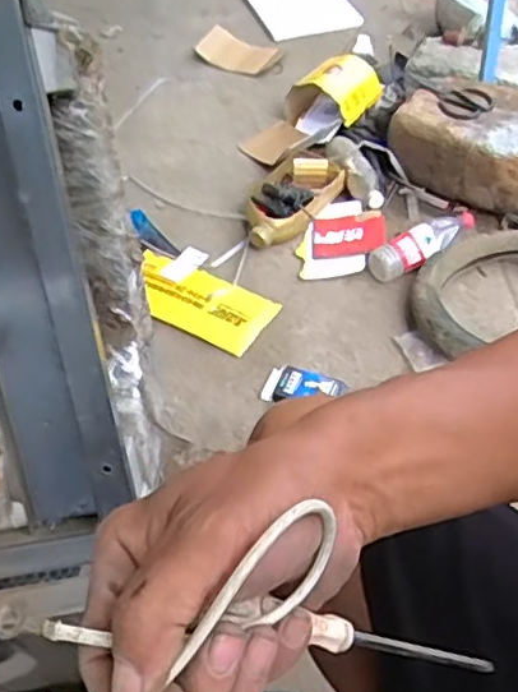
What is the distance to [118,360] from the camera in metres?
0.562

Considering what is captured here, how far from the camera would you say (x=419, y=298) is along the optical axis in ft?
4.077

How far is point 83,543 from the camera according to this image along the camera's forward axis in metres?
0.429

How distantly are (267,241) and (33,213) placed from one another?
105.7 cm

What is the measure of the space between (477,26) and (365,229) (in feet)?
1.823

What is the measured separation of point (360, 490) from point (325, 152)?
1332 mm

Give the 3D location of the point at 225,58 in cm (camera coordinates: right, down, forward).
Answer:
(-8.5, -72.2, 179.1)

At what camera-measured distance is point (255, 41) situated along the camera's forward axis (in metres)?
1.842

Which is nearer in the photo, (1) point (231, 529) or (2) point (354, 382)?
(1) point (231, 529)

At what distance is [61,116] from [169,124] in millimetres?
1246

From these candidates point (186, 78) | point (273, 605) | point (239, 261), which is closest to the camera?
point (273, 605)

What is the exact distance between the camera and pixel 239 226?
1.486 metres

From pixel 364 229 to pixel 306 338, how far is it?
0.919 ft

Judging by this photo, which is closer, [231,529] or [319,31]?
[231,529]

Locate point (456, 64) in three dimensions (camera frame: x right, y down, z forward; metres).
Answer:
(0.442, -0.631, 1.573)

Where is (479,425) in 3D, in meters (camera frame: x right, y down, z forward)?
(0.105, 0.038, 0.342)

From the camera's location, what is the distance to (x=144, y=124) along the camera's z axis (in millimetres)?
1675

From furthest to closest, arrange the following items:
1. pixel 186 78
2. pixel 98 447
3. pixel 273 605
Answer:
pixel 186 78
pixel 98 447
pixel 273 605

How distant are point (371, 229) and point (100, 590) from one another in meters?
1.211

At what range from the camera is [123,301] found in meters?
0.568

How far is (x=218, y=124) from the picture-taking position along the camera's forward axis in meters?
1.687

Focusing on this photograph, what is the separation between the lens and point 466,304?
1267mm
